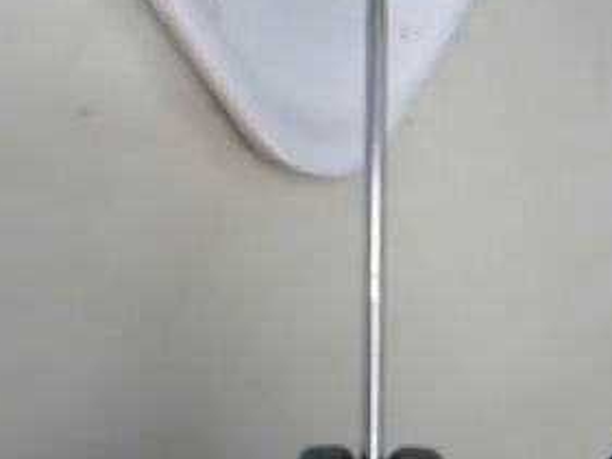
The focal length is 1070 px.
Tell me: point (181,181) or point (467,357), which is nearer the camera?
Point (181,181) is nearer the lens.
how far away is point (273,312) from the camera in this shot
I'd say 218mm.
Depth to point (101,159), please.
That's 187mm.
